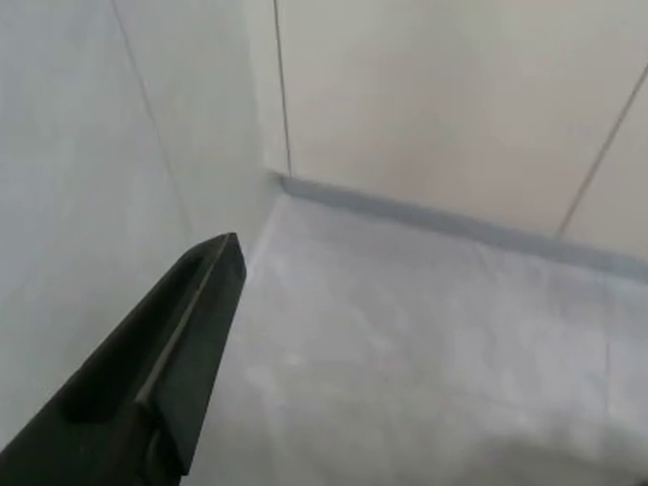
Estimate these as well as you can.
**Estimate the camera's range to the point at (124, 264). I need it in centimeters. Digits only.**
52

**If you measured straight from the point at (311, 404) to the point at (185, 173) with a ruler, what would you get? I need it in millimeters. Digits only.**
344

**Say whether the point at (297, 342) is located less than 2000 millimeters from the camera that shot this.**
Yep.

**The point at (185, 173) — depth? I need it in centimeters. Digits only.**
58

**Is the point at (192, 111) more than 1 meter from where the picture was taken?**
Nope.

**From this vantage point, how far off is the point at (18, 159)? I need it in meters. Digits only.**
0.37

